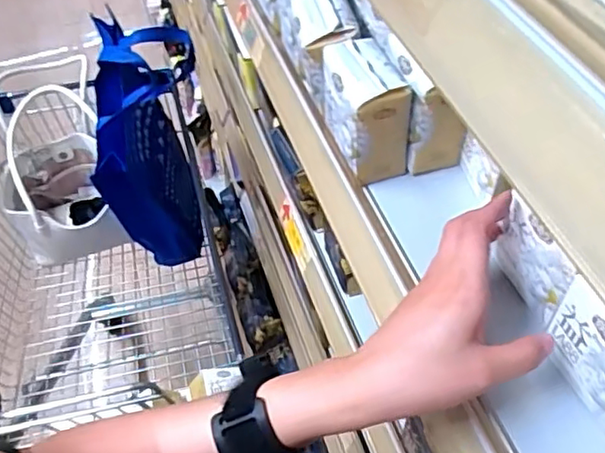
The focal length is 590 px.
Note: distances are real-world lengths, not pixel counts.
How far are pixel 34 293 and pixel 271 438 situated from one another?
104.0cm

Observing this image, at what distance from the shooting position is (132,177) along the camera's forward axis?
3.140 ft

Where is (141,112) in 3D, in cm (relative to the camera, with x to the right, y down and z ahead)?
(-27.4, -19.4, 101.8)

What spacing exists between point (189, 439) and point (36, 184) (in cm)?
99.0

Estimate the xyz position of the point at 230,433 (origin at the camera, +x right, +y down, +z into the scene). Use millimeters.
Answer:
(-40, 115, 330)

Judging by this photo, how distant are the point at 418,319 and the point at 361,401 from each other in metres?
0.055

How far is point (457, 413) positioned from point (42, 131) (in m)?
1.057

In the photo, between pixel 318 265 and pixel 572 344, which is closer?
pixel 572 344

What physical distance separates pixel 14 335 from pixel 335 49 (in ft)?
3.149

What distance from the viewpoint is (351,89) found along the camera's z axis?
441 mm

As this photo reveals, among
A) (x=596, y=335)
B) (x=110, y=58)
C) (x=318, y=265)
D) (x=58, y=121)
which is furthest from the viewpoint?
(x=58, y=121)

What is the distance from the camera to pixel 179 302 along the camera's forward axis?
3.975 ft

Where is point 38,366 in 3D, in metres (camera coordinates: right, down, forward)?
(-0.497, 0.265, 1.139)

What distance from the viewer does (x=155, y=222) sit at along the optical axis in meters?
1.084

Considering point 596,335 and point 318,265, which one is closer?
point 596,335

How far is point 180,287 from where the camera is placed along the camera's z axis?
1.223m

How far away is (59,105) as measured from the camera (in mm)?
1148

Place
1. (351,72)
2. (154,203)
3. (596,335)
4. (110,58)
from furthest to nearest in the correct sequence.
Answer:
(154,203)
(110,58)
(351,72)
(596,335)

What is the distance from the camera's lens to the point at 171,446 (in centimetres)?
34.7

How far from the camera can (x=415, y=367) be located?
0.309 m

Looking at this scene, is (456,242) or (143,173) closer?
(456,242)

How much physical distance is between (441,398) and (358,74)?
249 millimetres

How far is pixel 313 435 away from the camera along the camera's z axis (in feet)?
1.048
